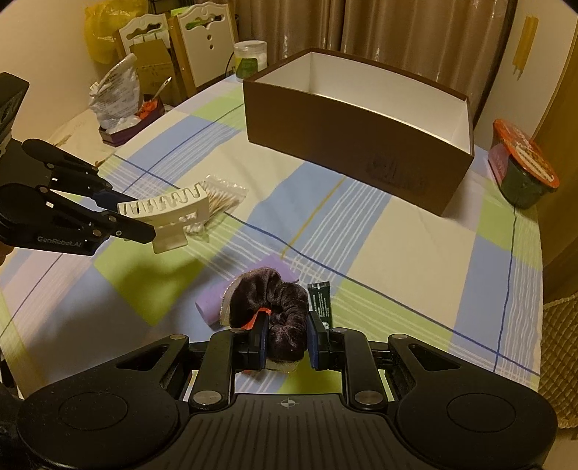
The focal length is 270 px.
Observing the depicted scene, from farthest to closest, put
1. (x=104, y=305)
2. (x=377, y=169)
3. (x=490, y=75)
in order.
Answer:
(x=490, y=75), (x=377, y=169), (x=104, y=305)

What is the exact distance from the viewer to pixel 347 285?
298mm

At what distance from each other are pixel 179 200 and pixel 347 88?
18.18 inches

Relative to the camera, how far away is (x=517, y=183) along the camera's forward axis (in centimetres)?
34.7

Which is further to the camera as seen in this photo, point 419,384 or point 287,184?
point 287,184

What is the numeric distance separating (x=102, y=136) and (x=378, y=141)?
1149 millimetres

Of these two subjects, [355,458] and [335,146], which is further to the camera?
[335,146]

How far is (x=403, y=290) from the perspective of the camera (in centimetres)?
29.4

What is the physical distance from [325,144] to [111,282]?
34.5 cm

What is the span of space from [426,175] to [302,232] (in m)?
0.18

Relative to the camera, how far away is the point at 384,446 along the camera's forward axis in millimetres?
39

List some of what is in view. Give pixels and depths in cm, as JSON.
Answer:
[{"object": "dark scrunchie", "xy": [275, 302], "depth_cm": 13.6}]

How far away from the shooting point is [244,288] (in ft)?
0.45

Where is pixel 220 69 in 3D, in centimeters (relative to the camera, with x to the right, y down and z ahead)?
(-32.3, -79.1, 110.7)

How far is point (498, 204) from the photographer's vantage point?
0.39 m

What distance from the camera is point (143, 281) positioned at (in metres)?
0.29

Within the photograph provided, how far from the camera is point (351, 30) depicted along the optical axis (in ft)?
3.63

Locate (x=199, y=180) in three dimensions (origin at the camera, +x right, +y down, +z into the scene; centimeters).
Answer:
(-13.5, -8.4, 39.8)
